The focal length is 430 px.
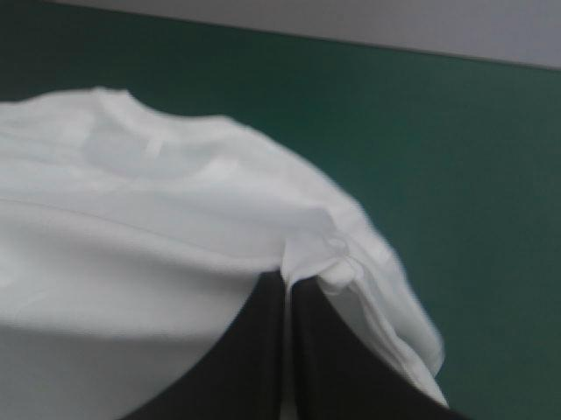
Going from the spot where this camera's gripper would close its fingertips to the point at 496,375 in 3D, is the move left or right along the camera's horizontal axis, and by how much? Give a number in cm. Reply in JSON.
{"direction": "right", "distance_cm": 15.1}

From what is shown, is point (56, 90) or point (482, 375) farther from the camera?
point (56, 90)

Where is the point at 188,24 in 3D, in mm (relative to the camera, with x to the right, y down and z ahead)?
(-106, -192, 507)

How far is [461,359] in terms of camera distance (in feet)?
1.03

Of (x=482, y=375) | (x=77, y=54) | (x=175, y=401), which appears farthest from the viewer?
(x=77, y=54)

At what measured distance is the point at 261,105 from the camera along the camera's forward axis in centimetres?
43.9

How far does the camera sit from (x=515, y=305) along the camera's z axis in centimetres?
32.2

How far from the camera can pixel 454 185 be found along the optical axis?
14.47 inches

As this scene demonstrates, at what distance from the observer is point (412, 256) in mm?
350

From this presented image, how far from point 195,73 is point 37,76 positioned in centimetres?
19.8

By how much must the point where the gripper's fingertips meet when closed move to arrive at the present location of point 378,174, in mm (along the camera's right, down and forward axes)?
(86, -45, 262)

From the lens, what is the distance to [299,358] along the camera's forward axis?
0.282 feet

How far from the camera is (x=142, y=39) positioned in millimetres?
511

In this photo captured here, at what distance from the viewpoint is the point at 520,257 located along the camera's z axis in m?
0.34

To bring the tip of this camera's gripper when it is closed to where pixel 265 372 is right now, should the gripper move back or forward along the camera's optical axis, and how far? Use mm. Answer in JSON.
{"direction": "back", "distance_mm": 50}

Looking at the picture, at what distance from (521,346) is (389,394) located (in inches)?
11.89

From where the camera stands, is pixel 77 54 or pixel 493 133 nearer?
pixel 493 133

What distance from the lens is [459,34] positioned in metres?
0.43

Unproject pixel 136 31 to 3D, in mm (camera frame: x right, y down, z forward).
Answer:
(-170, -189, 519)

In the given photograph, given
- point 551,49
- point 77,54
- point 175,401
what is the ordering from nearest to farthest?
point 175,401, point 551,49, point 77,54

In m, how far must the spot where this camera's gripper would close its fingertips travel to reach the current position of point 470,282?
0.26

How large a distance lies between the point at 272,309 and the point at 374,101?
0.35 metres

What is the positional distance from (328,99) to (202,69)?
146mm

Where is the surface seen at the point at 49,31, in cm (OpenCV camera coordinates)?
(-28.8, -19.9, 54.8)

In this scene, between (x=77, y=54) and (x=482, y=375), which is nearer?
(x=482, y=375)

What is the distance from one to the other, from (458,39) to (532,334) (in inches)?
10.87

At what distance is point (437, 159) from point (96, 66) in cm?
38.8
